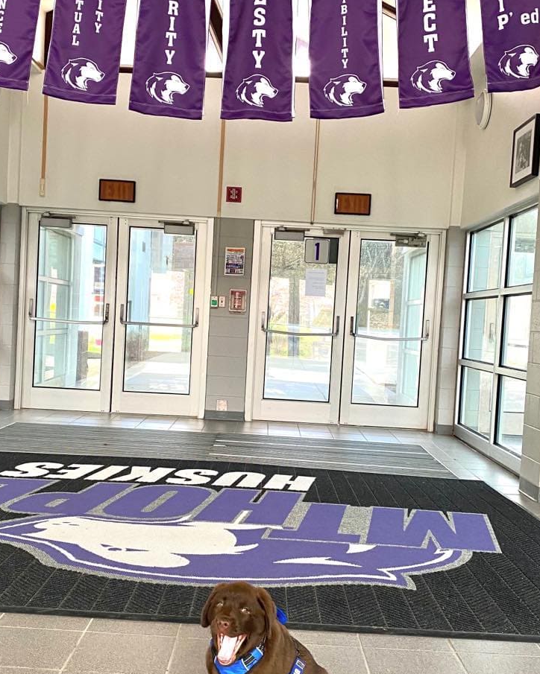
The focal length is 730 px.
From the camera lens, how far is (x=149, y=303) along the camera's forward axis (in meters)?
7.74

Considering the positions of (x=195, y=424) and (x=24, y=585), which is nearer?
(x=24, y=585)

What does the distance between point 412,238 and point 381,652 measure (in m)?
5.80

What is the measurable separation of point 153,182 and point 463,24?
387 centimetres

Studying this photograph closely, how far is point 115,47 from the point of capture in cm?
471

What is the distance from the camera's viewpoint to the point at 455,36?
4.61 metres

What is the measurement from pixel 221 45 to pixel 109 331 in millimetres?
3078

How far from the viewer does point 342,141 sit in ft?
25.2

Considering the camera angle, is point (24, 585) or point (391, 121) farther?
point (391, 121)

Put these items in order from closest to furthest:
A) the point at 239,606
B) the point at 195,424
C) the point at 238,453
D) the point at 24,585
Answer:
the point at 239,606 < the point at 24,585 < the point at 238,453 < the point at 195,424

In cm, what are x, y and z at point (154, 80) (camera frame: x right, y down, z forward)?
(-75, -166, 479)

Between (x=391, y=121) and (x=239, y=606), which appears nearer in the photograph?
(x=239, y=606)

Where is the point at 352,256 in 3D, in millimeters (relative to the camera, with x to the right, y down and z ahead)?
(862, -842, 7760)

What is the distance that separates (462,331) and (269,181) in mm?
2546

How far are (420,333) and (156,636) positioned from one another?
19.1 feet

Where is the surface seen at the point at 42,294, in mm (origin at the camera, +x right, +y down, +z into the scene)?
(-2436, -454, 7814)

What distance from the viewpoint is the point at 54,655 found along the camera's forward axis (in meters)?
2.27

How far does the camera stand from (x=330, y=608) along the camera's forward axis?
2.76 meters

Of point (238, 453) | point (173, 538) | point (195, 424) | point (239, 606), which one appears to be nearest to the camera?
point (239, 606)

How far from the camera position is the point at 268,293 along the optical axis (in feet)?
25.4

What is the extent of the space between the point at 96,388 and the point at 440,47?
4.88 m

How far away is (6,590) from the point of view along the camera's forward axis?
2.75m

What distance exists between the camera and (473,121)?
7320 mm
